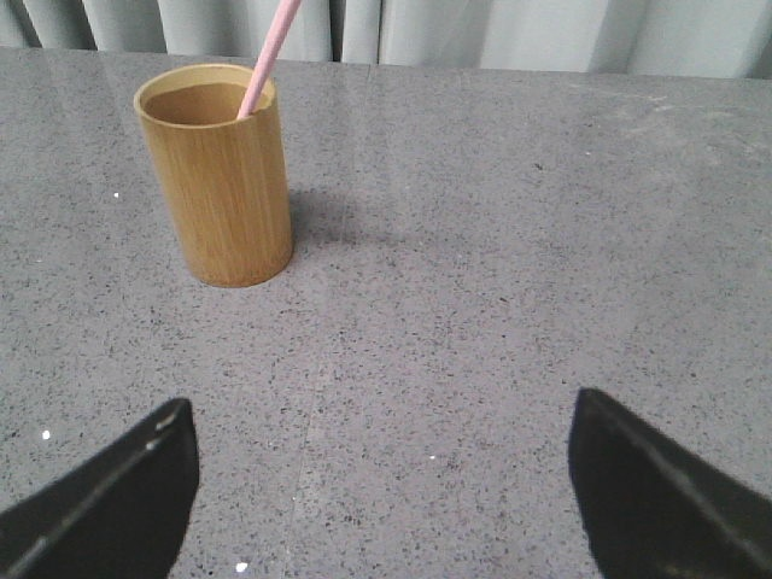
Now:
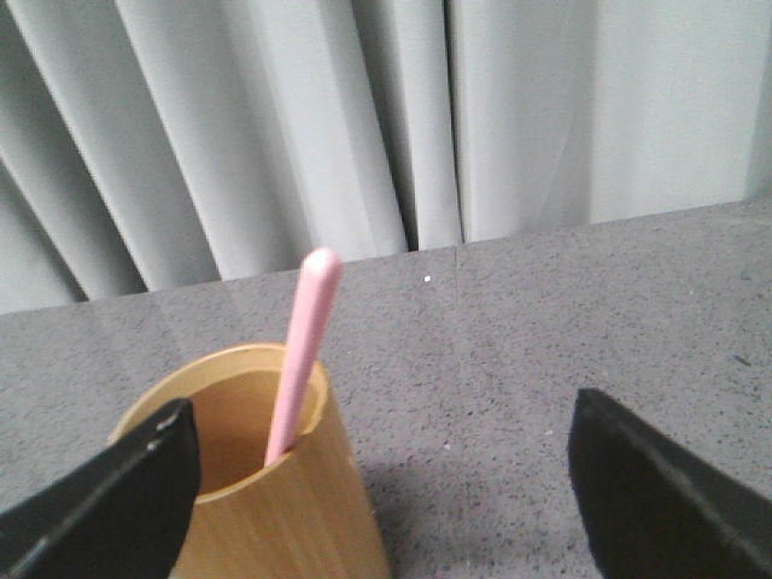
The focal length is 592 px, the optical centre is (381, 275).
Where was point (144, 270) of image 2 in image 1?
[96, 32]
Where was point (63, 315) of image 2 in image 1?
[19, 55]
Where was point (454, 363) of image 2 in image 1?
[353, 141]
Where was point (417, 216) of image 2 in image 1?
[345, 32]
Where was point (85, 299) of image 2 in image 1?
[39, 46]
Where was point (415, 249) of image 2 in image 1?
[338, 60]
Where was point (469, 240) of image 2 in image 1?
[382, 62]
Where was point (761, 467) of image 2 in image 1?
[524, 218]
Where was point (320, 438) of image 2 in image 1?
[269, 116]
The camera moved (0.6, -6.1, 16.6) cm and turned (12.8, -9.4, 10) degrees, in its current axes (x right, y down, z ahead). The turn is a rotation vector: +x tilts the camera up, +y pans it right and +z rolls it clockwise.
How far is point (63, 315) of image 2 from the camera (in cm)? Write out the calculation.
Match in image 1: (19, 55)
Lens distortion: small
Corrected for the turn = (19, 55) rotated by (-12.8, 9.4, -10) degrees = (136, 256)
Shift in x = 136 − 63 = 73 px
Pixels from centre = 136 − 381 = -245 px
Depth = (focal length × move right − pixels from centre × move ahead) ÷ shift = (592 × 0.6 − (-245) × 16.6) ÷ 73 = (355.2 − (-4067)) ÷ 73 = 4422.2 ÷ 73 = 60.6 cm
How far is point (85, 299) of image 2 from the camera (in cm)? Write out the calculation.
Match in image 1: (39, 46)
Lens distortion: small
Corrected for the turn = (39, 46) rotated by (-12.8, 9.4, -10) degrees = (151, 245)
Shift in x = 151 − 85 = 66 px
Pixels from centre = 151 − 381 = -230 px
Depth = (focal length × move right − pixels from centre × move ahead) ÷ shift = (592 × 0.6 − (-230) × 16.6) ÷ 66 = (355.2 − (-3818)) ÷ 66 = 4173.2 ÷ 66 = 63.2 cm
